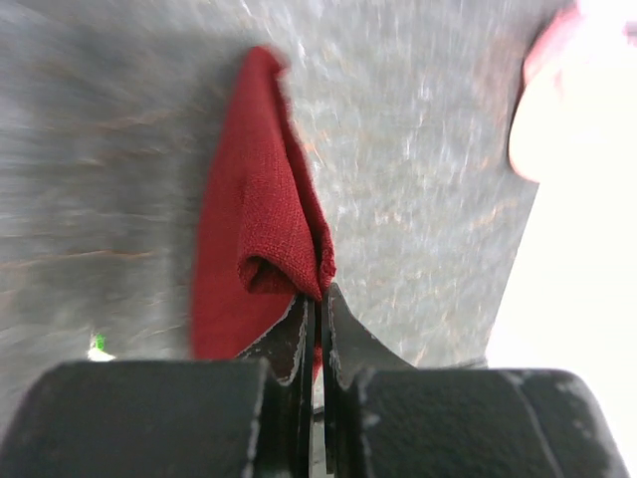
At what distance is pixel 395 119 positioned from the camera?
44.3 centimetres

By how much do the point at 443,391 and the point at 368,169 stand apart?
415mm

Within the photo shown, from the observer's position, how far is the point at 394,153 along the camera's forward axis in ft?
1.50

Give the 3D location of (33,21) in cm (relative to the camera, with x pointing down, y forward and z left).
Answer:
(-12.2, 21.6, 16.2)

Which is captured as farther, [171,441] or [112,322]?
[112,322]

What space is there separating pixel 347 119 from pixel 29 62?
0.26m

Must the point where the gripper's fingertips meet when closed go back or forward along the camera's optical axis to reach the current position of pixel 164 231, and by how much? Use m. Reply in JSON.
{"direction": "forward", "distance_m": 0.148}

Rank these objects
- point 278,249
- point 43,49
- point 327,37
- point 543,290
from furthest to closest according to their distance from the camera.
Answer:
point 543,290
point 327,37
point 43,49
point 278,249

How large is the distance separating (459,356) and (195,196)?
0.63 m

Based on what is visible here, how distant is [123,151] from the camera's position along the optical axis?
0.864ft

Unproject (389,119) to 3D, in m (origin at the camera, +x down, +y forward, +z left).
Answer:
(-0.135, 0.436, -0.073)

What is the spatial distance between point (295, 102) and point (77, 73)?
0.17 metres

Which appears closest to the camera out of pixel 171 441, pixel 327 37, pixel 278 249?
pixel 171 441

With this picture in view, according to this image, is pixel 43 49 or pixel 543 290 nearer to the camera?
pixel 43 49

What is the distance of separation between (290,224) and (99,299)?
0.20 m

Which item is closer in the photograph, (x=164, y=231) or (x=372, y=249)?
(x=164, y=231)

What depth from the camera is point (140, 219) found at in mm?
283

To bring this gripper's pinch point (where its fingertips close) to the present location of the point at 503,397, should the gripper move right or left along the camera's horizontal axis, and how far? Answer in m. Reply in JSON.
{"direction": "right", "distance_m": 0.016}

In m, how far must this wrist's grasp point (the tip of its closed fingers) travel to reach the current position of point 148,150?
0.19

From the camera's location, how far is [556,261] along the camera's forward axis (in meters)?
0.79

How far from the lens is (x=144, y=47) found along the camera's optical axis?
0.837 ft

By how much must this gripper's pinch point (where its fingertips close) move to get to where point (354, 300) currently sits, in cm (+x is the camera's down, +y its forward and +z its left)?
(5.4, 33.0, -3.9)

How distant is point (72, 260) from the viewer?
0.26 meters

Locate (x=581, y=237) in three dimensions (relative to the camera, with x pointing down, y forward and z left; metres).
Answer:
(-0.007, 0.765, -0.510)

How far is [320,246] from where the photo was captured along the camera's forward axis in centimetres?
16.2

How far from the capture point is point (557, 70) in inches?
22.90

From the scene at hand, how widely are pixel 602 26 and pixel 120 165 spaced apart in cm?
68.8
